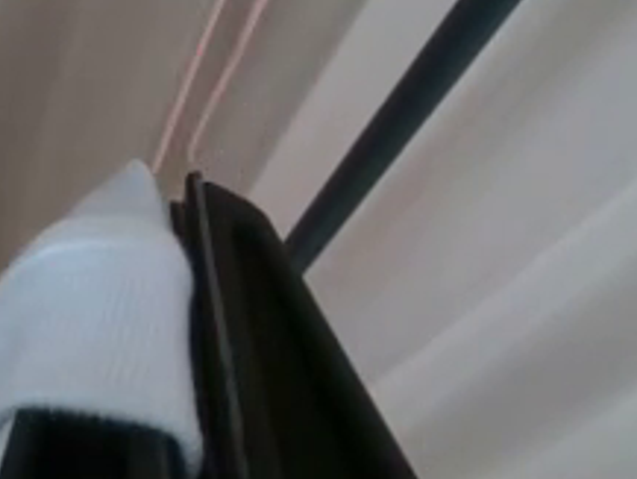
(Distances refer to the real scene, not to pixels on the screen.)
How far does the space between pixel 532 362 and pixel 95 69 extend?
50.1 centimetres

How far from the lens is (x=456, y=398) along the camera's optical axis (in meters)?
1.038

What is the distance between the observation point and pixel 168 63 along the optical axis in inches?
32.20

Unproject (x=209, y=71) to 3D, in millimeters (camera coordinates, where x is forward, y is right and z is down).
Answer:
(808, -93, -140)

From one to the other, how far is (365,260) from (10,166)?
0.360 meters

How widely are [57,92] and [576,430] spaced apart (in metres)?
0.604

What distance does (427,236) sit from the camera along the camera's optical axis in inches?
34.81

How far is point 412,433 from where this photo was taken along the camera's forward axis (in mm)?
1116

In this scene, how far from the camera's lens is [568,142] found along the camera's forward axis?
776 millimetres

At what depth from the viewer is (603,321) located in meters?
0.911

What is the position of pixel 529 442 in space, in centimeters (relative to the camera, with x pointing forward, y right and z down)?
(105.8, 20.9, 21.1)

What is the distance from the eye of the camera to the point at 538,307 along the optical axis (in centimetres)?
91.7

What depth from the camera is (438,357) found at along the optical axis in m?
1.005

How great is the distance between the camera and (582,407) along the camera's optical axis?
99.2 centimetres

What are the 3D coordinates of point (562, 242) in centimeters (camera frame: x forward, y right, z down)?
(84.9, 19.1, 0.3)
